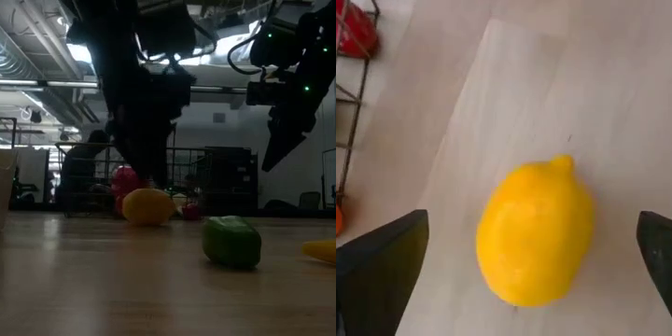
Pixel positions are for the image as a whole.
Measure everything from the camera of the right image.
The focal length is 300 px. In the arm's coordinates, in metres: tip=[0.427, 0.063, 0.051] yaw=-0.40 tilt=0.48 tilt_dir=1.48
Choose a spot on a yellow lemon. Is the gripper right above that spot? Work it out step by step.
Yellow lemon: at (536, 232)
Where the gripper would land: (538, 221)
Error right in the image: about -0.002 m
Error up in the image: about -0.004 m
Image right, in the arm's axes = (cos(yaw), sin(yaw)) = (cos(-0.40), sin(-0.40)) = (0.921, -0.389)
Image up, in the arm's axes = (-sin(yaw), cos(yaw)) = (0.389, 0.921)
Move = error right * image right + error up * image up = -0.002 * (0.921, -0.389) + (-0.004) * (0.389, 0.921) = (-0.003, -0.003) m
Goal = tip + move = (0.427, 0.063) + (-0.003, -0.003) = (0.424, 0.060) m
Length of the move = sqrt((-0.003)^2 + (-0.003)^2) = 0.004 m
Lined up (within 0.02 m)? 0.004 < 0.02, so yes
